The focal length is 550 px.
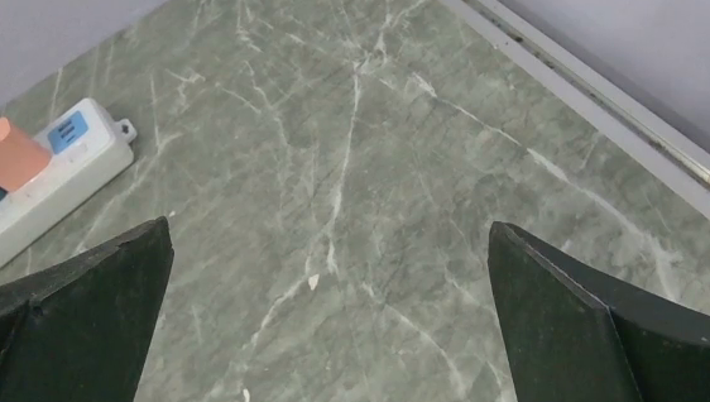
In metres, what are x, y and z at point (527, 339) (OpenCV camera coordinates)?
(0.037, 0.029, 0.119)

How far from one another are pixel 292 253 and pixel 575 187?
17.7cm

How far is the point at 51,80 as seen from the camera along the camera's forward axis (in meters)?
0.558

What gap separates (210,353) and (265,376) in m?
0.042

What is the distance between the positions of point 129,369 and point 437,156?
0.265 meters

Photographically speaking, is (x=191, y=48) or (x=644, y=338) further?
(x=191, y=48)

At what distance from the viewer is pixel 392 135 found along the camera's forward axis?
1.247 ft

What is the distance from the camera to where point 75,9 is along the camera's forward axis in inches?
21.15

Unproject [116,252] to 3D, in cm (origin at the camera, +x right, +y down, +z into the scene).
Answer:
(-5.1, 1.1, 11.8)

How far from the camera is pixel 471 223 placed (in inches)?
12.88

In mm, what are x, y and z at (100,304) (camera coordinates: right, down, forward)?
(-51, 20, 110)

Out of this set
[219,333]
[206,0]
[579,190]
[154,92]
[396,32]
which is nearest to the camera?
[579,190]

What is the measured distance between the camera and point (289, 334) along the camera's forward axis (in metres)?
0.329

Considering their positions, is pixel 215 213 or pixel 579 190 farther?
pixel 215 213

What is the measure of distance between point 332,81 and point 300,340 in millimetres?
202

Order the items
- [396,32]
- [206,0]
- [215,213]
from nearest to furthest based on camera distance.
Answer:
[215,213] → [396,32] → [206,0]

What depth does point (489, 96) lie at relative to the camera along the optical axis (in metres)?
0.371

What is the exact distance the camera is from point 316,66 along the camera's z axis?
0.441 m

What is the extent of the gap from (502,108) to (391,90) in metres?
0.084

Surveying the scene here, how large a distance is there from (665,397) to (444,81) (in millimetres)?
341

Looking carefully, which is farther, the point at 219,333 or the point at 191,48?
the point at 191,48

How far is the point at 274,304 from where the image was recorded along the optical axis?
0.341 m

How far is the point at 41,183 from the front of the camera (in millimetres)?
427
